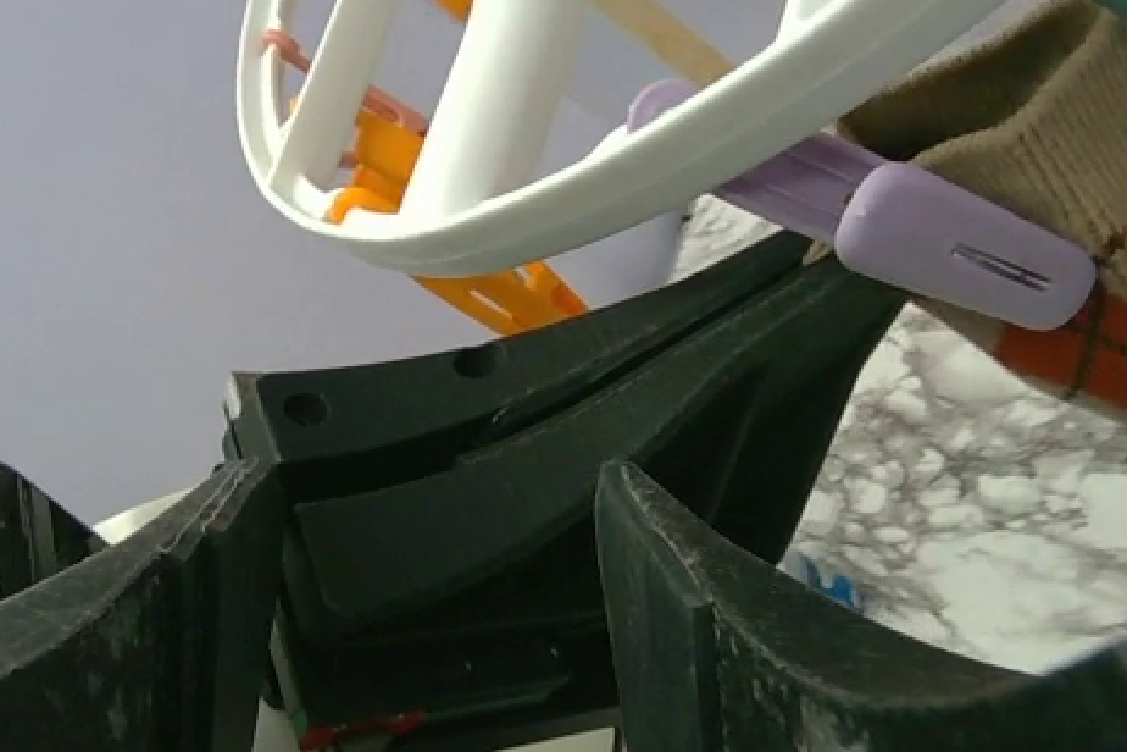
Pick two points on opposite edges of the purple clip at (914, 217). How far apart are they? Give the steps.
True size ≈ 1.8 cm
Opposite edges: (883, 282), (934, 176)
Size in pixels = sqrt((934 - 883)^2 + (282 - 176)^2) = 118 px
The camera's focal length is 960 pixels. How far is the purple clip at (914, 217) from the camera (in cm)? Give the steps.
Distance = focal length * true size / size in pixels = 960 * 1.8 / 118 = 14.6 cm
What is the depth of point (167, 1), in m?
0.782
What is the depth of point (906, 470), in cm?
60.3
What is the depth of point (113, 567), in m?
0.100
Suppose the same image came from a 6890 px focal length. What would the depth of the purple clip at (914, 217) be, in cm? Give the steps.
Distance = focal length * true size / size in pixels = 6890 * 1.8 / 118 = 105.1 cm
